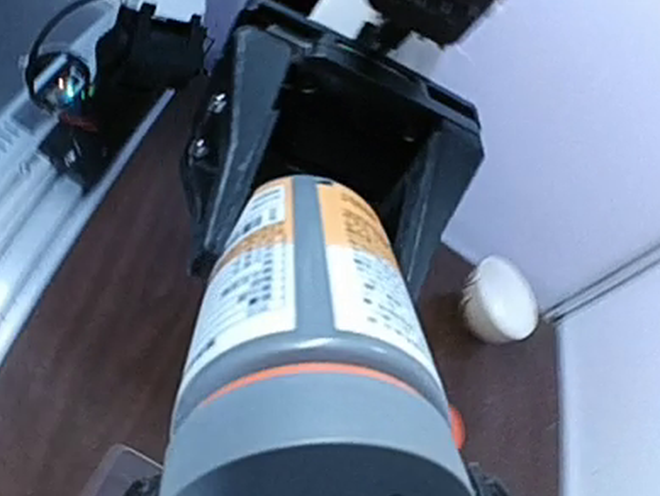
### From this vantage point, how far off is the spot at column 570, row 19? A rough figure will do.
approx. 61 cm

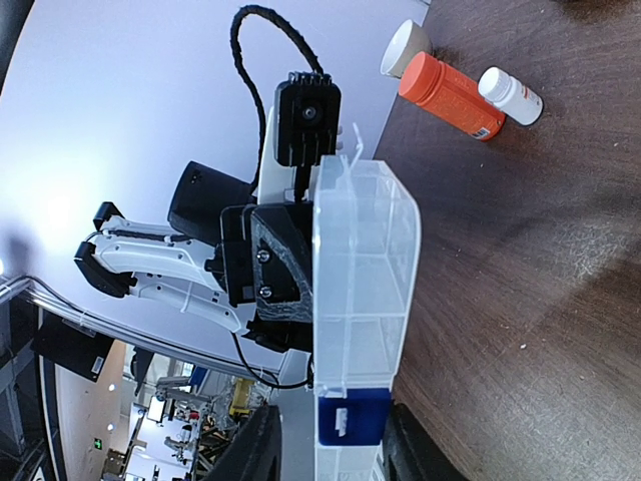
### From this vantage point, how far off is the spot at column 129, row 448? A rough figure will do.
approx. 291 cm

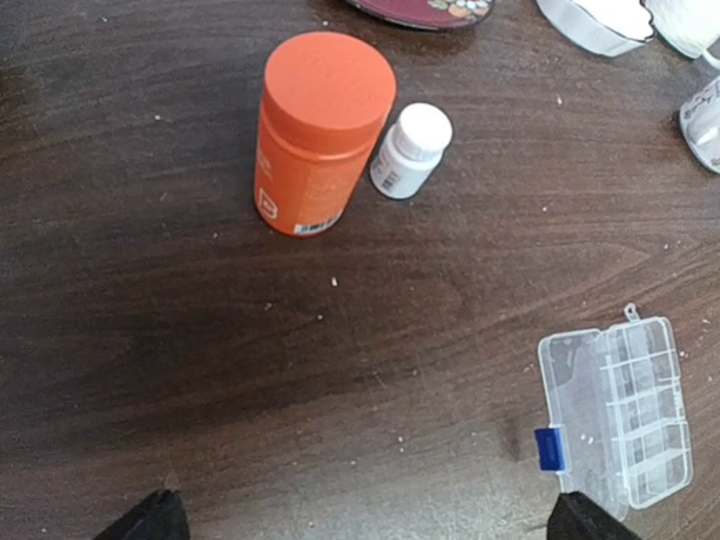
### From this vantage point, how far off is the spot at column 208, row 247? A rough figure will do.
approx. 25 cm

